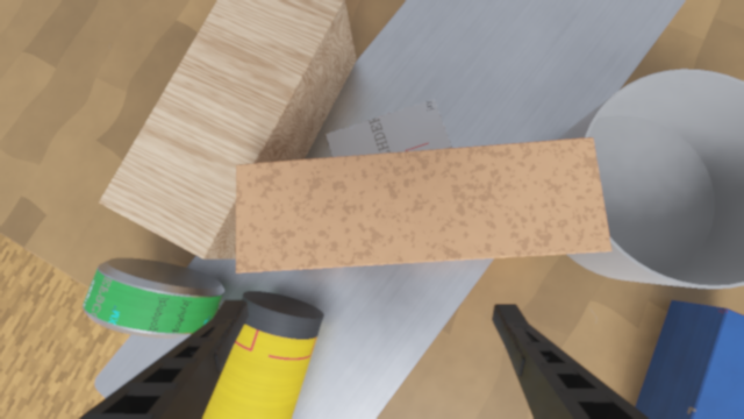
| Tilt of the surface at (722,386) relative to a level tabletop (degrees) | 0 |
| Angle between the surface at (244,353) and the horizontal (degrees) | 14 |
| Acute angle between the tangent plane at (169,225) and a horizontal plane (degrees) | 0 |
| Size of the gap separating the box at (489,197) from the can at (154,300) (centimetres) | 4.4 |
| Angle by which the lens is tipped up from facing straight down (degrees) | 9 |
